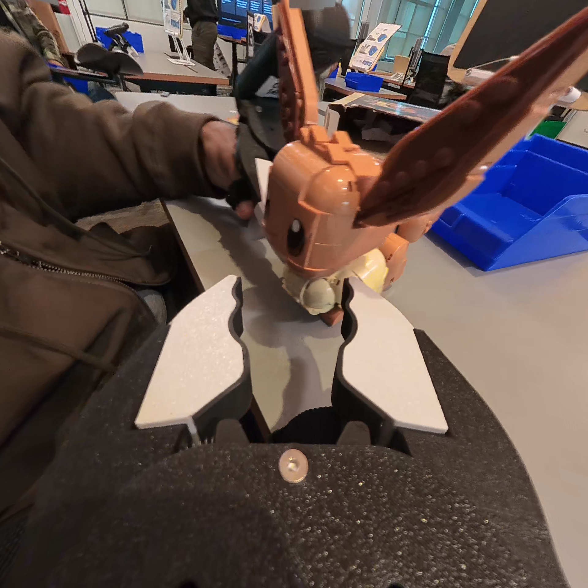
Question: i need the depth for point [110, 306]
Roughly is fine. Don't use digits.
Answer: Twenty-six centimetres

Question: does point [444, 576] sit closer to the lens than point [28, 158] does
Write 1 for yes and 0 for no.
Answer: 1

Question: Which is nearer in depth, point [369, 116] or point [570, 547]?
Answer: Point [570, 547]

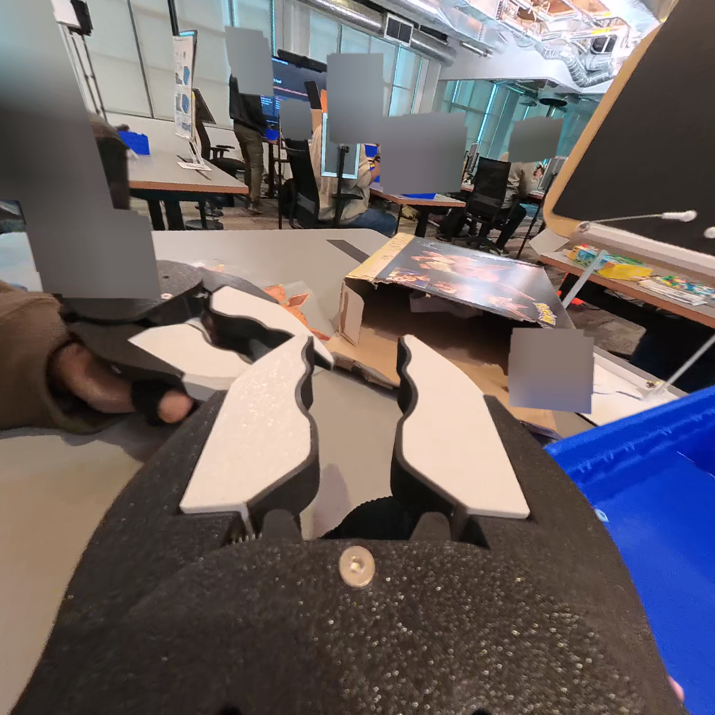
Question: i need the depth for point [61, 434]
Roughly is fine. Don't use digits.
Answer: Twenty-three centimetres

Question: does point [527, 318] sit closer to the lens than point [154, 58] does
Write 1 for yes and 0 for no.
Answer: 1

Question: Which is nearer in depth, point [654, 1] or point [133, 457]?
Answer: Point [133, 457]

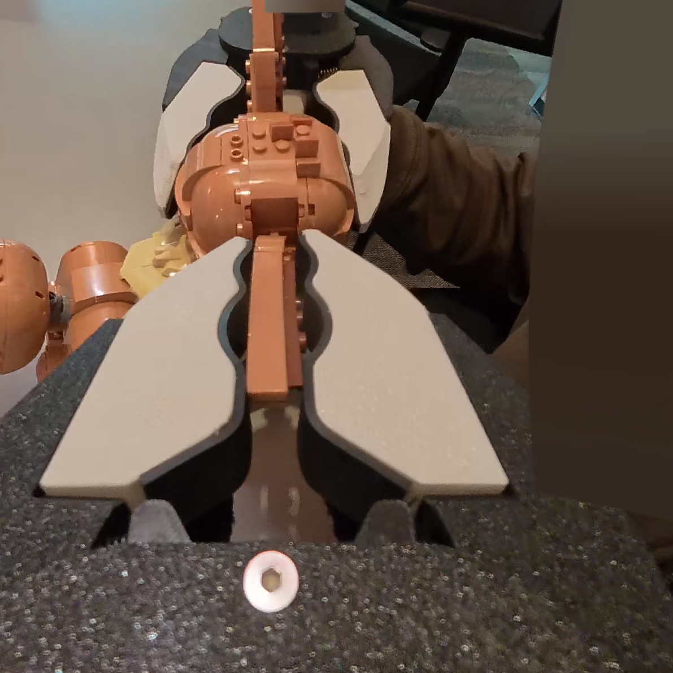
Question: i need the depth for point [72, 34]
Roughly is fine. Don't use digits.
Answer: Thirty-six centimetres

Question: does point [202, 286] sit closer to the lens than point [182, 579] does
Write 1 for yes and 0 for no.
Answer: 0

Question: Which is nearer in depth, point [194, 303] or point [11, 368]?
Answer: Point [194, 303]

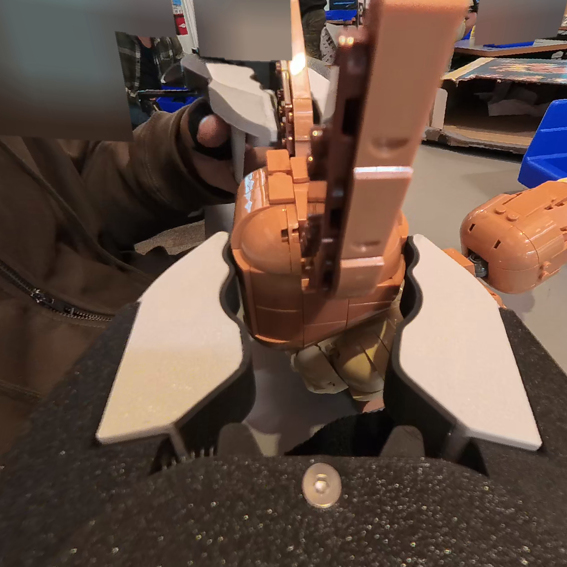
Question: i need the depth for point [5, 451]
Roughly is fine. Don't use digits.
Answer: Twenty-two centimetres

Question: does point [231, 537] sit closer to the lens than point [254, 179] does
Write 1 for yes and 0 for no.
Answer: 1

Question: Which is nearer in depth, point [323, 284] or point [488, 419]?
Answer: Point [488, 419]

